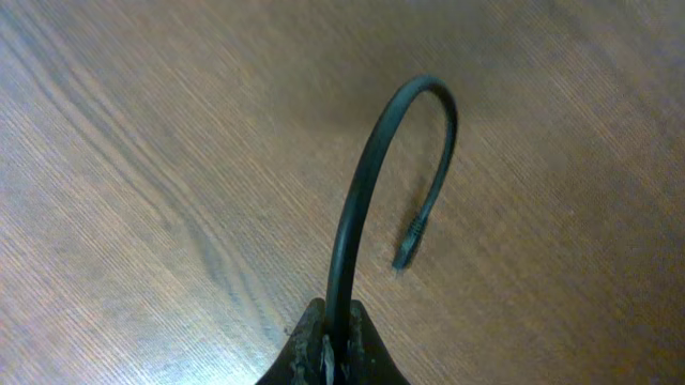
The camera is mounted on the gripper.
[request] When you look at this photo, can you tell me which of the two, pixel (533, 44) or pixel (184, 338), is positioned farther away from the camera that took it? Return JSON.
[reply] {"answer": "pixel (533, 44)"}
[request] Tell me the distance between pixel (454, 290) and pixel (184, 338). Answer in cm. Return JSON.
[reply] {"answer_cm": 18.2}
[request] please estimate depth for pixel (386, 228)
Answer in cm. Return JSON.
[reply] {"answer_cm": 24.1}
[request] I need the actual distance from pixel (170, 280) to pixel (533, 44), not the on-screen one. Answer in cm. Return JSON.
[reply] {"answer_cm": 31.4}
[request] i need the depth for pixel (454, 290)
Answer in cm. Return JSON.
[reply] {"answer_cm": 24.5}
